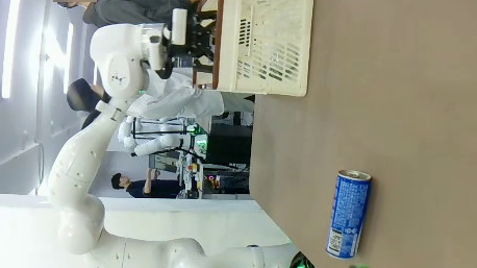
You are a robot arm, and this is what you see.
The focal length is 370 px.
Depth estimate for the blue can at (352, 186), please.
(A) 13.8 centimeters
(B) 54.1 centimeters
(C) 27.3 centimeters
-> (B) 54.1 centimeters
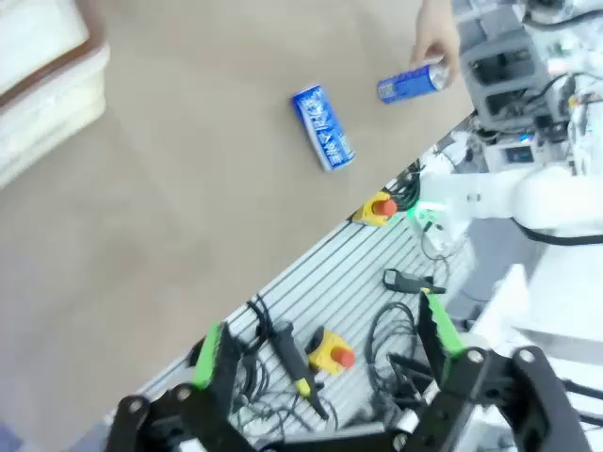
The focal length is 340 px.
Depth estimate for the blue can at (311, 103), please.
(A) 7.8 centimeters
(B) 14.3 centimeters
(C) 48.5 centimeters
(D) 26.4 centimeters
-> (C) 48.5 centimeters
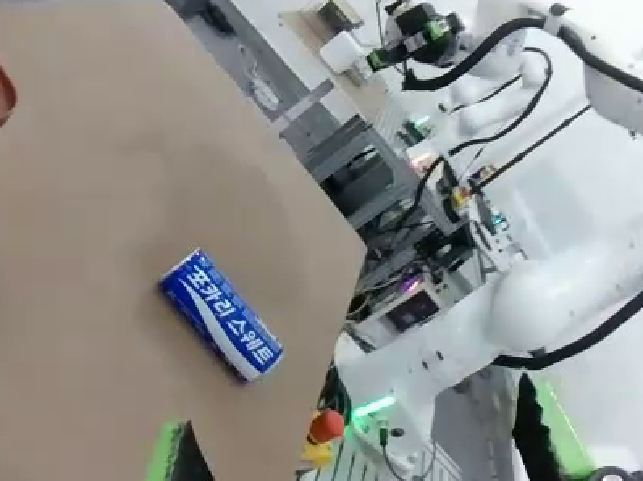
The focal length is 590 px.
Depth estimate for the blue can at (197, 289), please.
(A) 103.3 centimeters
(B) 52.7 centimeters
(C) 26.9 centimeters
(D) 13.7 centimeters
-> (B) 52.7 centimeters
